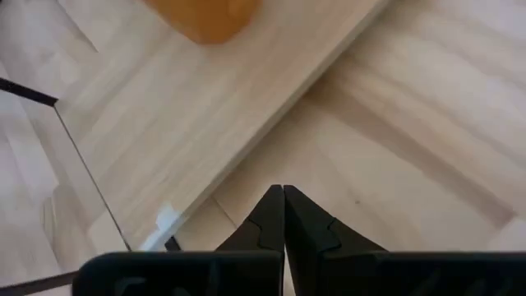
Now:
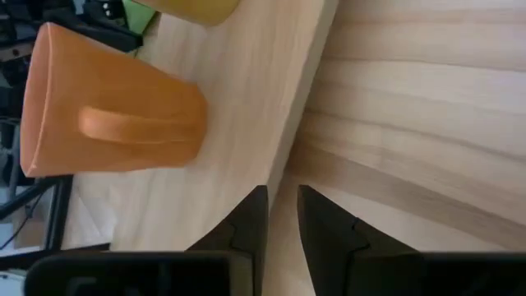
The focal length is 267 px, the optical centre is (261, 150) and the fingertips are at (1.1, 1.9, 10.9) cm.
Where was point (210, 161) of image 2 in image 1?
[234, 60]
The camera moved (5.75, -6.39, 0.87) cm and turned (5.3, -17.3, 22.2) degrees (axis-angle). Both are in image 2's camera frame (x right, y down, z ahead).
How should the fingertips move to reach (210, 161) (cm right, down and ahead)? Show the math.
In image 1: (234, 60)
Lens distortion: small
Corrected for the turn = (234, 60) rotated by (-5.3, 17.3, -22.2) degrees = (286, 88)
Shift in x = 286 - 210 = 76 px
Pixels from centre = 286 - 261 = 25 px
Depth = (focal length * move right - pixels from centre * move ahead) / shift = (267 * 5.75 - 25 * 0.87) / 76 = (1535.25 - 21.75) / 76 = 1513.5 / 76 = 19.9 cm
Right of the camera = (x - centre x) * depth / focal length = (210 - 261) * 19.9 / 267 = -3.8 cm
Down from the camera = (y - centre y) * depth / focal length = (161 - 150) * 19.9 / 267 = 0.8 cm
From the fingertips = (right, down, depth) - fingertips = (-3.8, 0.8, 19.9) - (1.1, 1.9, 10.9) = (-4.9, -1.1, 9.0) cm
Would closing now pinch that exact spot? no
